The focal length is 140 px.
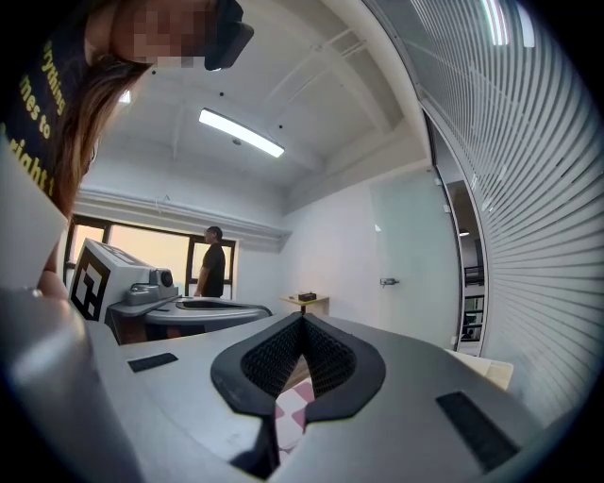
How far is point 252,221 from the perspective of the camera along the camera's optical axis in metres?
2.68

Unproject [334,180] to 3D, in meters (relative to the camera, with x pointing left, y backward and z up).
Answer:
(-0.559, -2.500, 1.160)

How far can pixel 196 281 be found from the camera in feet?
7.71

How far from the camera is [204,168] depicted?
238.1 cm

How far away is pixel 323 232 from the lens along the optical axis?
2513 mm

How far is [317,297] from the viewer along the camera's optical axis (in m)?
2.27

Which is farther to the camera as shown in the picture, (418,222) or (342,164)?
(342,164)

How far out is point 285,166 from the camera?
294.0cm

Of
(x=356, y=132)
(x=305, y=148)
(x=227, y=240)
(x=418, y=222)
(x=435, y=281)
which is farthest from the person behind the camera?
(x=227, y=240)

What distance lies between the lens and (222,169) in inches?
103.51

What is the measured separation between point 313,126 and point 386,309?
2963 millimetres

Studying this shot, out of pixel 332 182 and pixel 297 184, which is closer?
pixel 332 182

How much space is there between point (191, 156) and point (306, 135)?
2.35 meters

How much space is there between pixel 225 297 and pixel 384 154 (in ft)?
13.14

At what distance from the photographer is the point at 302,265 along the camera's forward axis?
9.278 ft

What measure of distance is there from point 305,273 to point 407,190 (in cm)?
216.4

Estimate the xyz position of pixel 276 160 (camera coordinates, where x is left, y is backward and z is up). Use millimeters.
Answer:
(605, -2766, 1752)
